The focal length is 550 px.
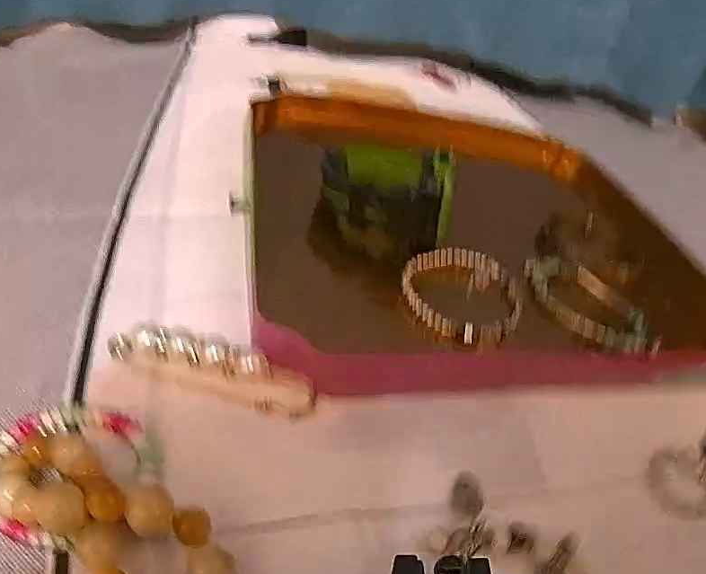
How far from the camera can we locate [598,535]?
5.87 inches

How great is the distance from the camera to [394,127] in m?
0.388

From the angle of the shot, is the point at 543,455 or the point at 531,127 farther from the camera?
the point at 531,127

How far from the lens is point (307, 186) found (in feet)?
0.978

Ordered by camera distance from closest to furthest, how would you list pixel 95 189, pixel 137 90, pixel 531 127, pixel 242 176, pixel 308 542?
pixel 308 542 → pixel 95 189 → pixel 242 176 → pixel 137 90 → pixel 531 127

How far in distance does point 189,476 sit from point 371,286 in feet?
0.376

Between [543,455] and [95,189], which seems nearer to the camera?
[543,455]

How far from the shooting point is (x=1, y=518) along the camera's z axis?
124mm

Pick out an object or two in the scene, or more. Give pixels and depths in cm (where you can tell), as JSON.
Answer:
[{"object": "gold bracelet", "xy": [461, 303]}, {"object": "pearl strand", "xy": [214, 366]}, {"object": "green-and-black block", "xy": [384, 198], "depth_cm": 24.6}, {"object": "white mat", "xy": [357, 451], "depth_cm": 16.3}, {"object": "tray", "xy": [493, 366], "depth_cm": 18.4}, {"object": "pink-and-green ring", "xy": [9, 530]}]

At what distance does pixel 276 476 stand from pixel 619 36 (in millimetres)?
596

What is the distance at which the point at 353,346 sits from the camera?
20.1cm

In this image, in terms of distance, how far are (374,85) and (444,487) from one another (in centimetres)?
40.4

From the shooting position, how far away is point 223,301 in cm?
21.0

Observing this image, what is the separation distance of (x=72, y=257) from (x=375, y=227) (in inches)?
5.35

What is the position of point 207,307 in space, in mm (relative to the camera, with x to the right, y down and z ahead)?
(-55, 6, 206)

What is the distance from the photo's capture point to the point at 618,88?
617 millimetres

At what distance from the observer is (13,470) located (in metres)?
0.131

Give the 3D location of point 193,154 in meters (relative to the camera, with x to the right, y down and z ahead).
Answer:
(-0.094, -0.080, 0.311)
